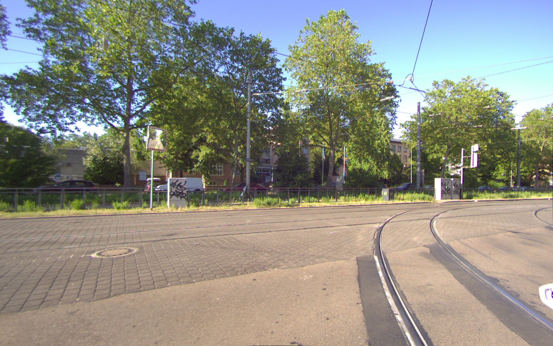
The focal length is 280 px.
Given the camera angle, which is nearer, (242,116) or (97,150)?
(242,116)

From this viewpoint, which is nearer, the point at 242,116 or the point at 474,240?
the point at 474,240

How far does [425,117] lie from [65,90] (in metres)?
45.8

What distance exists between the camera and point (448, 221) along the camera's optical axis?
9447 millimetres

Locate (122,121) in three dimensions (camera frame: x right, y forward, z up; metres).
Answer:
(-12.20, 22.20, 4.02)

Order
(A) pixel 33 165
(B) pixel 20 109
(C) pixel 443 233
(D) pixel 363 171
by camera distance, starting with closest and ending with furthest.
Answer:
(C) pixel 443 233 < (A) pixel 33 165 < (B) pixel 20 109 < (D) pixel 363 171

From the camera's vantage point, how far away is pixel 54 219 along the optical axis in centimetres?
839

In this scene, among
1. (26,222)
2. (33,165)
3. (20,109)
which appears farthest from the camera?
(20,109)

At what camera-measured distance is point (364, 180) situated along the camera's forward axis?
32.2m

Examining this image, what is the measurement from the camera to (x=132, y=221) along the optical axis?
328 inches

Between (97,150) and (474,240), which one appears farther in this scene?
(97,150)

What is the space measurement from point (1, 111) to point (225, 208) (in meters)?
64.5

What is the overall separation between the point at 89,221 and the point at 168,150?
29.7 meters

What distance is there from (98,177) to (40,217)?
99.8 feet

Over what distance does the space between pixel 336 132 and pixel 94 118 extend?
79.2 ft

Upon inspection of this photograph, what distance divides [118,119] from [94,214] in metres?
18.2

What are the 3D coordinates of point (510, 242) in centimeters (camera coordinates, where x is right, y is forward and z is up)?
(530, 648, -149)

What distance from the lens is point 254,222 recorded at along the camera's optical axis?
338 inches

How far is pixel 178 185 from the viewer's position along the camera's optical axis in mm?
13223

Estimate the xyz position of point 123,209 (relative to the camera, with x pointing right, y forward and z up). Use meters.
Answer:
(-6.07, 11.10, -1.28)

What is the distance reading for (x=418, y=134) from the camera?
42748 mm

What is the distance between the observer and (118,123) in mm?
25323

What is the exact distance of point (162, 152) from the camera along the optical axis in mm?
35519
